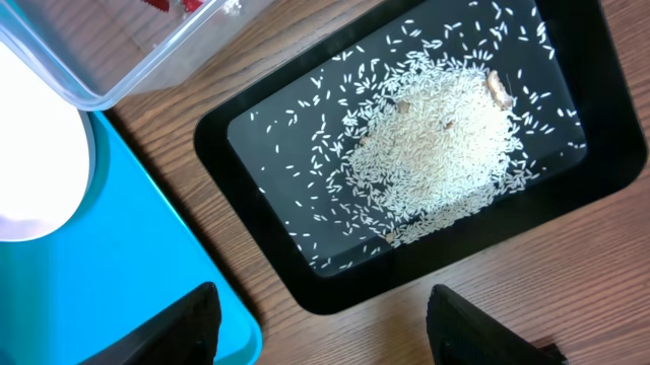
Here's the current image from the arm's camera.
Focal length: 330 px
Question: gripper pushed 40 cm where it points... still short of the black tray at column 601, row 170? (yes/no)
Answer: no

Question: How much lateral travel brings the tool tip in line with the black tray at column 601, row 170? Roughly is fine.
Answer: 0.21 m to the right

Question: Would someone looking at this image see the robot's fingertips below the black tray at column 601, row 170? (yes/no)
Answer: yes

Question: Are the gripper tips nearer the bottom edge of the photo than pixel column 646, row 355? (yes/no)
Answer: no

